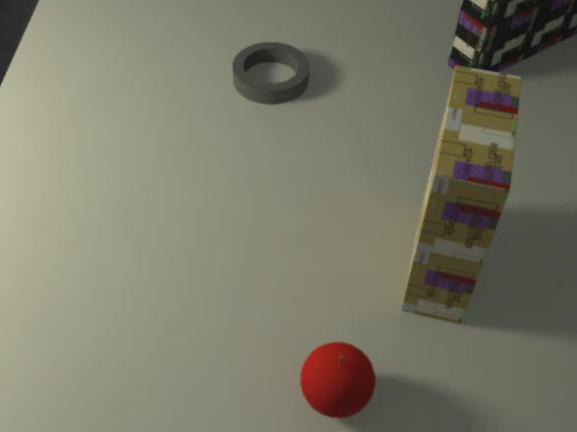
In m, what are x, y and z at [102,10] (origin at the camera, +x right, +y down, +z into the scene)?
(-0.284, -0.313, 1.159)

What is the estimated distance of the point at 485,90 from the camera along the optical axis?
726 millimetres

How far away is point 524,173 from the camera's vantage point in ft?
3.128

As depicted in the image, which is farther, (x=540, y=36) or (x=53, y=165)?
(x=540, y=36)

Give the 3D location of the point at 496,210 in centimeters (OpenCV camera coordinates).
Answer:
(18.2, -0.4, 66.7)

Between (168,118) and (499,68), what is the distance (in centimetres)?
46.8

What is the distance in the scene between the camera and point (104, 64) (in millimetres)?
1075

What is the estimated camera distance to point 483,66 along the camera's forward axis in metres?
1.048

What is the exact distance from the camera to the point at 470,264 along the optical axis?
28.69 inches

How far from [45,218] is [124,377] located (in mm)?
241

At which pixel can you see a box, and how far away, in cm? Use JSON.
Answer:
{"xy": [463, 193], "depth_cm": 66.1}

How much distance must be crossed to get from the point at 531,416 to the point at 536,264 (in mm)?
190

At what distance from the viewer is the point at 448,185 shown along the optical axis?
659mm

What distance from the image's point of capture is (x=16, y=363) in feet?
2.503

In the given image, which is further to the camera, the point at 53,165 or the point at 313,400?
the point at 53,165

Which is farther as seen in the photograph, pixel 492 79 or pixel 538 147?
pixel 538 147

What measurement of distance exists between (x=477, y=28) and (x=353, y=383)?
545 millimetres

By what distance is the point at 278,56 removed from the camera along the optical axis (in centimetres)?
107.7
